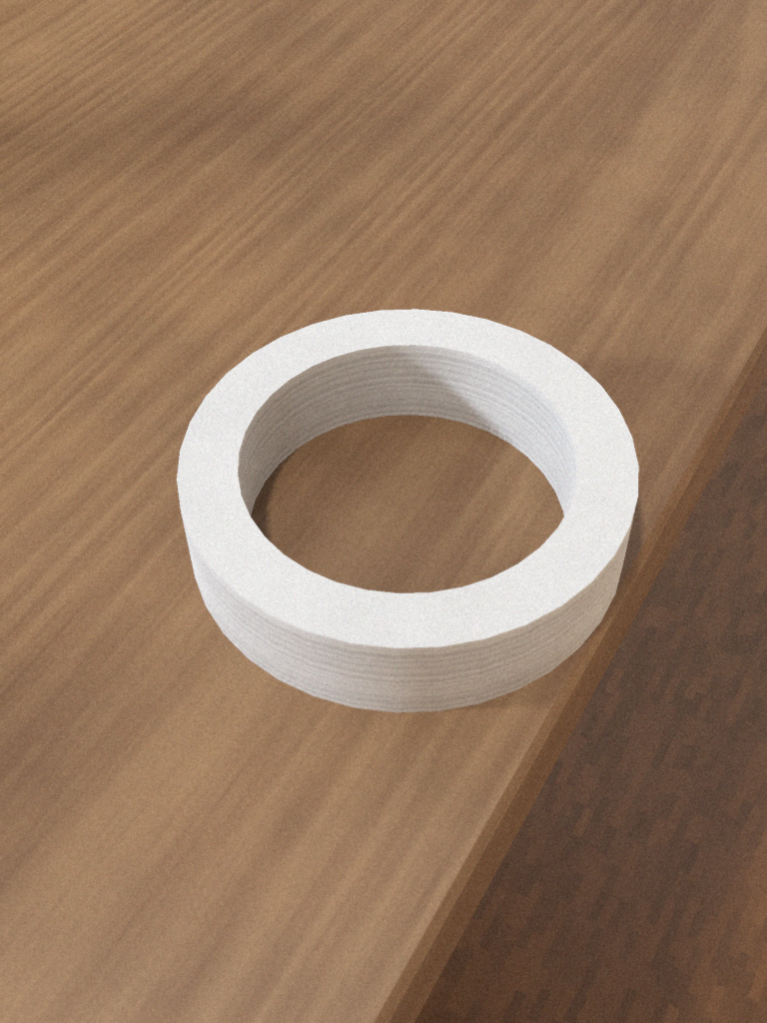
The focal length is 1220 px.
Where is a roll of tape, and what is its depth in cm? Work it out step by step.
Pixel: (407, 630)
Edge pixels: (181, 511), (634, 511)
Size in the image = 634 - 181 = 453 px
Real size ≈ 9.8 cm
Distance = focal length × real size / size in the image = 1220 × 9.8 / 453 = 26.4 cm
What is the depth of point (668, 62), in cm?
42.9
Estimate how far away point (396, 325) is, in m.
0.302
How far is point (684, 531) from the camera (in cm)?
143.1
